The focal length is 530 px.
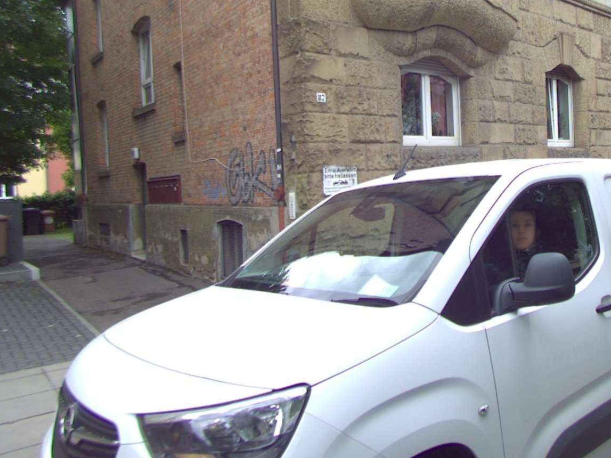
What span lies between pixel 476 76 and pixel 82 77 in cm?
1265

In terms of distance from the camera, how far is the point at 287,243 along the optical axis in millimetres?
3364

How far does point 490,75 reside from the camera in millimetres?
9064

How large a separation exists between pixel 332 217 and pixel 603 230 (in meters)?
1.62

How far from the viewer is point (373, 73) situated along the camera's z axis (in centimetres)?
752

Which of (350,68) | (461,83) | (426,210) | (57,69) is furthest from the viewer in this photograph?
(57,69)

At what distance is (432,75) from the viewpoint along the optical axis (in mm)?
9138

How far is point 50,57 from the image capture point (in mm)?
19596

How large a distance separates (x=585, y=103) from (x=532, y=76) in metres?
2.23

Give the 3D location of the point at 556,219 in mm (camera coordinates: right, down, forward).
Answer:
(1404, -44, 2795)

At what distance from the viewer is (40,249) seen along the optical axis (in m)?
17.4

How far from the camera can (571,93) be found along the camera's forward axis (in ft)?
36.6

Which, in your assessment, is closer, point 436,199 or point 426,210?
point 436,199

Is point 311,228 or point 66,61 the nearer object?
point 311,228

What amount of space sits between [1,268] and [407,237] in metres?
8.47

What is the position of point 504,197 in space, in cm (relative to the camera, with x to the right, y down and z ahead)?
(86, -13, 218)

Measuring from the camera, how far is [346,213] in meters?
3.54

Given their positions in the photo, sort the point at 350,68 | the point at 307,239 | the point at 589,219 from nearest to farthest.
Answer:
the point at 589,219, the point at 307,239, the point at 350,68

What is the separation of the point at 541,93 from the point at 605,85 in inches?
109

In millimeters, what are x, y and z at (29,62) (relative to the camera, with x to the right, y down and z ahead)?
(-9038, -5355, 18551)

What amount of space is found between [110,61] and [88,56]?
7.32 ft

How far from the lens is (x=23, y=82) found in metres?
18.8

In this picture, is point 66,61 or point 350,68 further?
point 66,61
